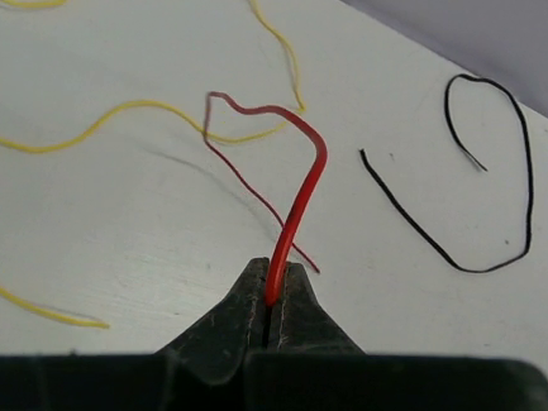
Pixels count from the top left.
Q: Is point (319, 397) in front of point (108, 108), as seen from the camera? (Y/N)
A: Y
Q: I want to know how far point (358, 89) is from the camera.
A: 58.8 cm
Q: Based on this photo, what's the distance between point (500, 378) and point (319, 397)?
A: 1.3 cm
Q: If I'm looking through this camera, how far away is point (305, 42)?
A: 56.8 cm
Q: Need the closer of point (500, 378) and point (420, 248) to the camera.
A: Point (500, 378)
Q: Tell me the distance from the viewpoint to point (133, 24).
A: 48.6 cm
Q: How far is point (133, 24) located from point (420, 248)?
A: 39.3 cm
